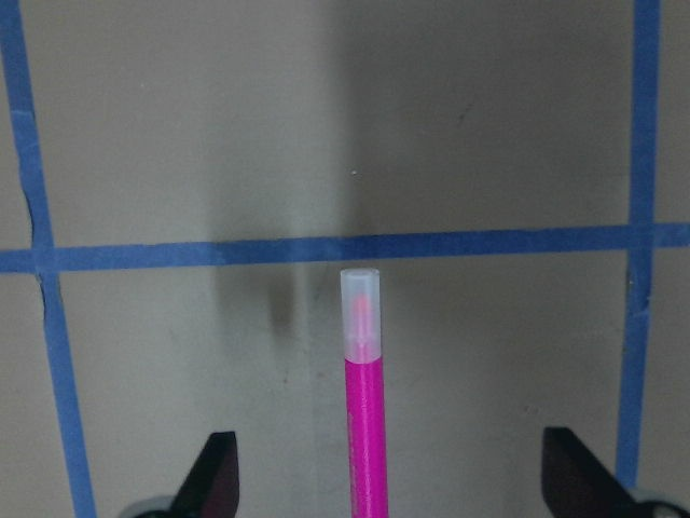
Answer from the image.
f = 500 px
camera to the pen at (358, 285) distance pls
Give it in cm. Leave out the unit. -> 19.6
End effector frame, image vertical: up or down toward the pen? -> up
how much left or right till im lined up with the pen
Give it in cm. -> left by 0.9
